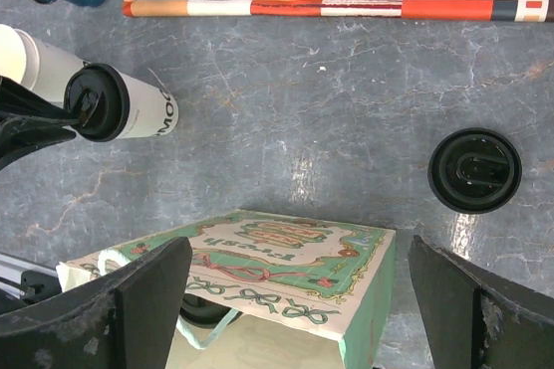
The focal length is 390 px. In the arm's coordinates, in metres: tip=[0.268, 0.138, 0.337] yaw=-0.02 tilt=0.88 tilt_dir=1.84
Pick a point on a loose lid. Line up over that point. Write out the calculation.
Loose lid: pixel (474, 169)
Where the gripper would land: (392, 198)
Error right in the image ≈ 0.085 m
Error up in the image ≈ 0.033 m
Image right, in the arm's axes = (cos(yaw), sin(yaw)) = (cos(-0.02), sin(-0.02)) = (1.000, -0.020)
Image up, in the arm's axes = (-sin(yaw), cos(yaw)) = (0.020, 1.000)
Move = error right × image right + error up × image up = 0.085 × (1.000, -0.020) + 0.033 × (0.020, 1.000) = (0.086, 0.031) m
Target = tip + move = (0.268, 0.138) + (0.086, 0.031) = (0.354, 0.169) m
Length of the move = √(0.086² + 0.031²) = 0.091 m
Lined up before the move (within 0.02 m)? 0.091 ≥ 0.02, so no
